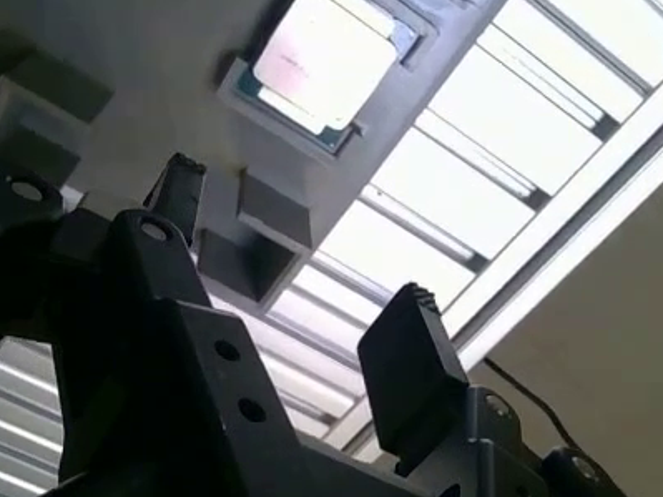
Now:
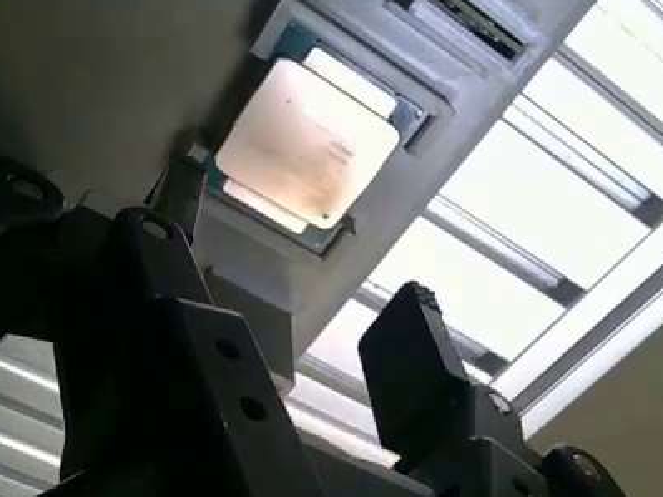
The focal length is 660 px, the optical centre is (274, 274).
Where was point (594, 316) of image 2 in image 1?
[558, 221]
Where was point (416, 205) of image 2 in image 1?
[409, 116]
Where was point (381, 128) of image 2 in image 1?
[382, 46]
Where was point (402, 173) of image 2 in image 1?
[399, 85]
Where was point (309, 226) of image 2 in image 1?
[325, 128]
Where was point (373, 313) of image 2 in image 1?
[375, 214]
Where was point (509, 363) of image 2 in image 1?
[490, 261]
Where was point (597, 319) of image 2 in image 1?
[561, 224]
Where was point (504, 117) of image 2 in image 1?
[478, 42]
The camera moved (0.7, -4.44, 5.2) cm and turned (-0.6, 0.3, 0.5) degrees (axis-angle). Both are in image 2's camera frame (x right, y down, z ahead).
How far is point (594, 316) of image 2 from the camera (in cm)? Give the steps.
In image 1: (558, 221)
Lens distortion: small
Corrected for the turn = (558, 221) rotated by (0.6, -0.3, -0.5) degrees = (554, 212)
Disparity in y = 212 - 316 = -104 px
Pixels from centre = 212 - 274 = -62 px
Depth = (focal length * move down - pixels from centre * move ahead) / disparity = (660 * (-4.44) - (-62) * 5.2) / (-104) = (-2930.4 - (-322.4)) / (-104) = -2608 / (-104) = 25.1 cm
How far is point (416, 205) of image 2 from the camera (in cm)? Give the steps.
In image 1: (409, 116)
Lens distortion: small
Corrected for the turn = (409, 116) rotated by (0.6, -0.3, -0.5) degrees = (404, 108)
Disparity in y = 108 - 205 = -97 px
Pixels from centre = 108 - 274 = -166 px
Depth = (focal length * move down - pixels from centre * move ahead) / disparity = (660 * (-4.44) - (-166) * 5.2) / (-97) = (-2930.4 - (-863.2)) / (-97) = -2067.2 / (-97) = 21.3 cm
